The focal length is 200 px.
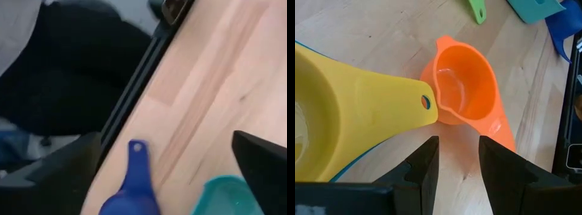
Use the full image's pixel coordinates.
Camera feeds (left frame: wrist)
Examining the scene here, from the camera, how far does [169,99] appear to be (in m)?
0.286

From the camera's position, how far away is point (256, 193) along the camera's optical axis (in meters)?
0.087

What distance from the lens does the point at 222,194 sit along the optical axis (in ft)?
0.763

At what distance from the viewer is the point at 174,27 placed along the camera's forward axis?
0.294 metres

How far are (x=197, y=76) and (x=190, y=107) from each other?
45mm

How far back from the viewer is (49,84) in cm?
45.1

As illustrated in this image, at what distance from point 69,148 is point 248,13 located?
0.935ft

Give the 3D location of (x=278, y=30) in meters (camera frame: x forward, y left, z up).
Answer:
(0.243, -0.168, 0.097)

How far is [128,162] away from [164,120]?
79 millimetres

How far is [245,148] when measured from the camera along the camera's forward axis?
94 mm

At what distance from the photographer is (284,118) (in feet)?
0.741

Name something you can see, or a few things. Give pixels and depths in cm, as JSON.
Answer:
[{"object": "dark blue cup", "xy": [134, 188], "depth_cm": 27.5}, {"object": "teal basket", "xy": [224, 194], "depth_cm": 23.2}]

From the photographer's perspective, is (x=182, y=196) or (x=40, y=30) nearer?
(x=182, y=196)

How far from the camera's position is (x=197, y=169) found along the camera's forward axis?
255 mm

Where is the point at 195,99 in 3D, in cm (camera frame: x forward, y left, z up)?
(27.1, -7.1, 1.0)

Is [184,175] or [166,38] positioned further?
[166,38]
